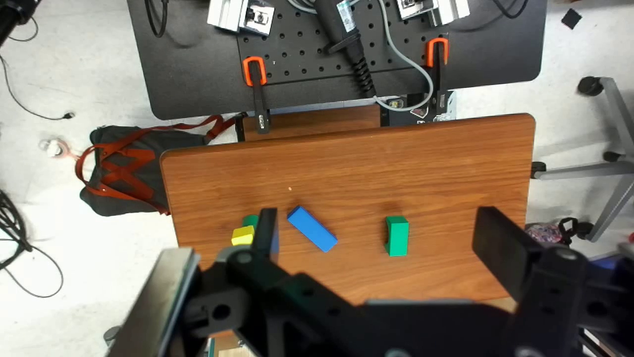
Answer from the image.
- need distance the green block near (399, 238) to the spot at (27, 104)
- 1313 mm
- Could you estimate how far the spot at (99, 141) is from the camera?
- 1108 mm
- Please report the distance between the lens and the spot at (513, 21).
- 528 mm
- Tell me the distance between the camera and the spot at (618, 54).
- 1278 mm
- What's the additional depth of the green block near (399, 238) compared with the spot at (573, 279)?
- 510 mm
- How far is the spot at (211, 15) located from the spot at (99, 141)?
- 821 mm
